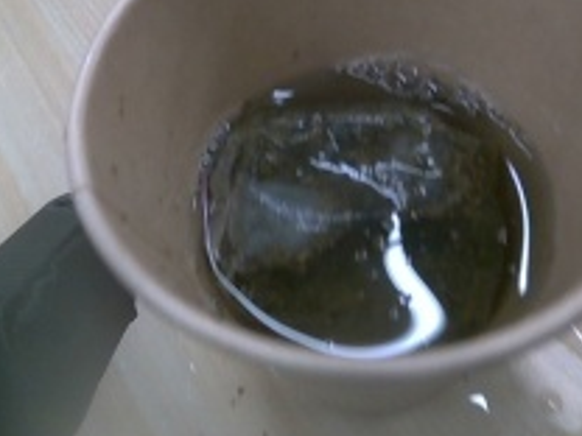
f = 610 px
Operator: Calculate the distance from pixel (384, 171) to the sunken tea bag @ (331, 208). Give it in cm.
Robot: My estimate is 1.0 cm.
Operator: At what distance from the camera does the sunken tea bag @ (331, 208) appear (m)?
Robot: Close to 0.095 m.
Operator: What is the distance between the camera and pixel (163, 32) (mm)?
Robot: Somewhere near 93 mm.
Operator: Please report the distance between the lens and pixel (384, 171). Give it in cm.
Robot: 9.5 cm, roughly.
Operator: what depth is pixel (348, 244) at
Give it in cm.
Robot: It's 9.4 cm away.
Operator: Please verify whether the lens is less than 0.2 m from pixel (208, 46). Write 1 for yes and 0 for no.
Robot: 1
